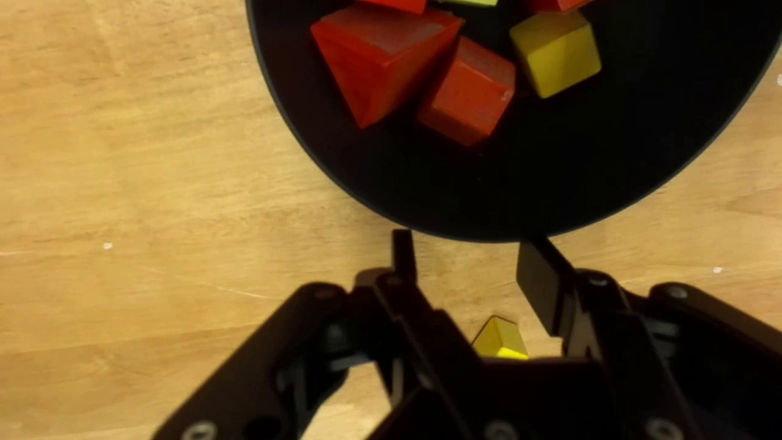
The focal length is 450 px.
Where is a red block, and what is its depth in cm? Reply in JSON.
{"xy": [383, 44], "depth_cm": 16.1}
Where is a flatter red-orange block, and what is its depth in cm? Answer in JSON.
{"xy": [468, 99], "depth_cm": 17.9}
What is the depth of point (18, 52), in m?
0.207
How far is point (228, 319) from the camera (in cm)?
27.6
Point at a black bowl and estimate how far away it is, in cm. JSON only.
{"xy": [588, 145], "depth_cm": 19.6}
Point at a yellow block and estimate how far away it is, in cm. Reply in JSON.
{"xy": [552, 37], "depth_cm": 18.5}
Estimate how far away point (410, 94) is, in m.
0.196
